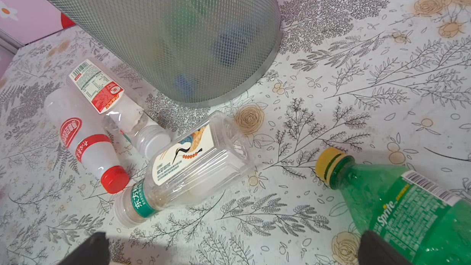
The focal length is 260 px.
Prompt: Sweeping a ruler's edge top-to-bottom across the picture, which object does it meet first, the green bottle at (466, 235) or the red-capped bottle at (89, 147)?
Response: The red-capped bottle

Prompt: If the red-capped bottle at (89, 147) were knocked directly away from the green bottle at (466, 235), would it slide toward the left or right edge of the picture?
Response: Left

Prompt: Which side edge of the image does the red-capped bottle at (89, 147) fail to be nearer to than the green bottle at (466, 235), right or left?
Response: Right

Prompt: Considering only the red-capped bottle at (89, 147) and the green bottle at (466, 235), is the green bottle at (466, 235) in the foreground or the background?
Response: The foreground

Prompt: If a flash went off at the camera, which object would its light reach last, the green bottle at (466, 235) or the red-capped bottle at (89, 147)?
Response: The red-capped bottle

